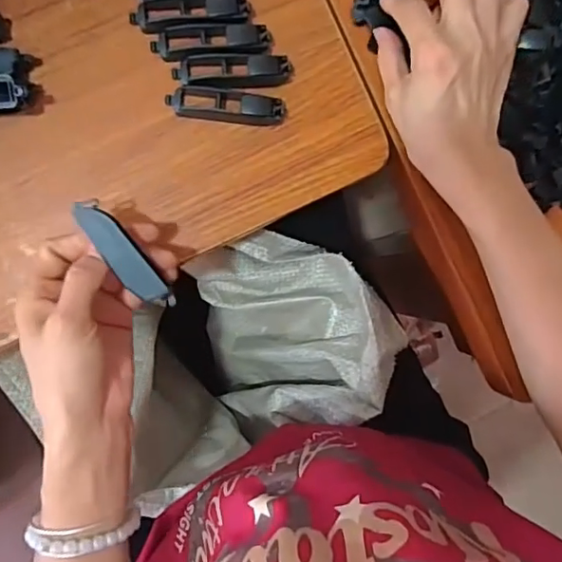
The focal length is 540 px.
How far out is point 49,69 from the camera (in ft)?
1.16

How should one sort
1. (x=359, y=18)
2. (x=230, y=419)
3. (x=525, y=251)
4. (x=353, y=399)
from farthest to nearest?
(x=230, y=419)
(x=353, y=399)
(x=359, y=18)
(x=525, y=251)

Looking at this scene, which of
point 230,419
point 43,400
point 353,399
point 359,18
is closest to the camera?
point 43,400

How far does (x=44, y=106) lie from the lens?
1.159 ft

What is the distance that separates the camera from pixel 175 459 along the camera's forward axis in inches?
20.13

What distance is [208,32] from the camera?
354mm

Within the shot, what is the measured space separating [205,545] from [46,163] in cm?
26.6

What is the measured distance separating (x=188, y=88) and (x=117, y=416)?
213 millimetres

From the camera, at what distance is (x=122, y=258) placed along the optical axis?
308mm

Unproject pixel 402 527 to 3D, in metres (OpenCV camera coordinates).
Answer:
(0.058, 0.118, 0.260)

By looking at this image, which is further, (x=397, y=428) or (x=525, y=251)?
(x=397, y=428)

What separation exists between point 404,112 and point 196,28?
0.14 m

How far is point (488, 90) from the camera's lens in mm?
327

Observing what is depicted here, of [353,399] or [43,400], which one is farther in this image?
[353,399]

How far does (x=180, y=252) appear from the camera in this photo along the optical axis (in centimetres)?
36.7

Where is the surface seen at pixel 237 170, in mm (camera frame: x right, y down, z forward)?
(-29, -75, 369)

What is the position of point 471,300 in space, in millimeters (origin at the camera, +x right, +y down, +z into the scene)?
(139, 14, 395)

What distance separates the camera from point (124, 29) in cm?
35.7

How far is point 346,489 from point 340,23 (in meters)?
0.30

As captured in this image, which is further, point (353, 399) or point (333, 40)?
point (353, 399)

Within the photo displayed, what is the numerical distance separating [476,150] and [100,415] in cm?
27.1

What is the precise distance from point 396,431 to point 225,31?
1.324ft

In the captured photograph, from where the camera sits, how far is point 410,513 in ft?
0.90
